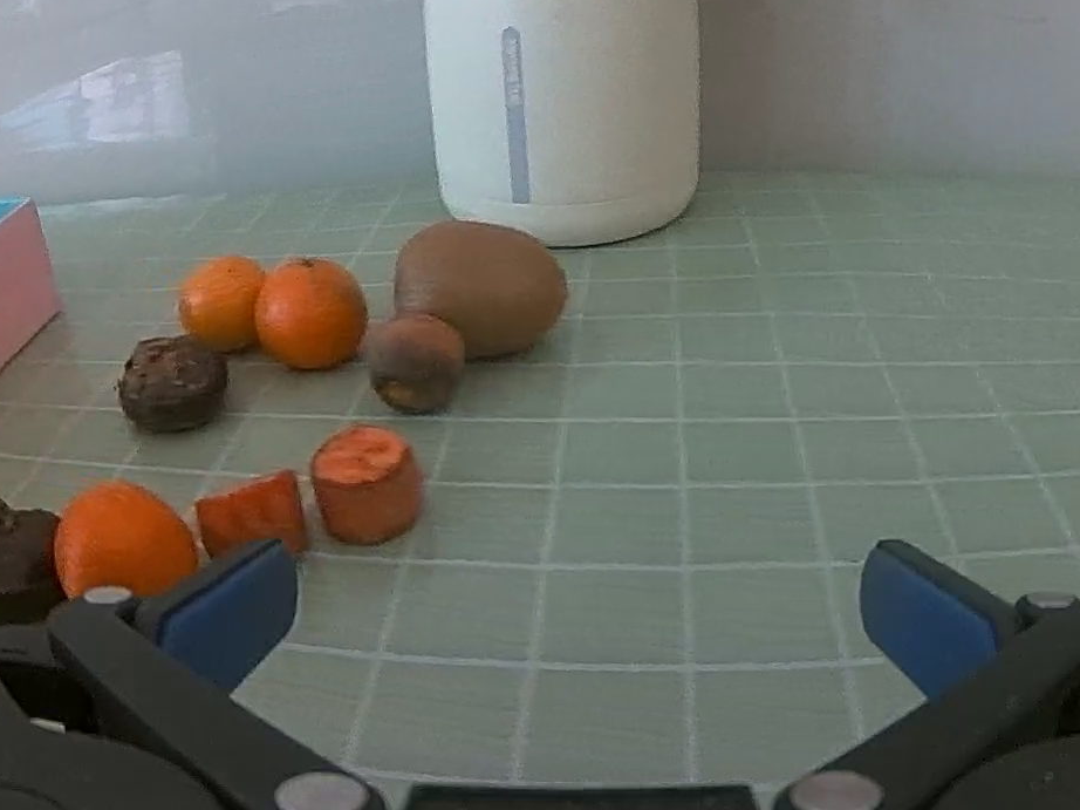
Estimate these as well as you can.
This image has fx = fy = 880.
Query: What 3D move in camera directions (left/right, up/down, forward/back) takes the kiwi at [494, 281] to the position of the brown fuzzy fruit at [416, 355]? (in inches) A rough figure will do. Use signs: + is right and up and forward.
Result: -1, -1, -1
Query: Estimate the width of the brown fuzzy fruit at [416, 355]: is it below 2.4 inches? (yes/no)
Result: yes
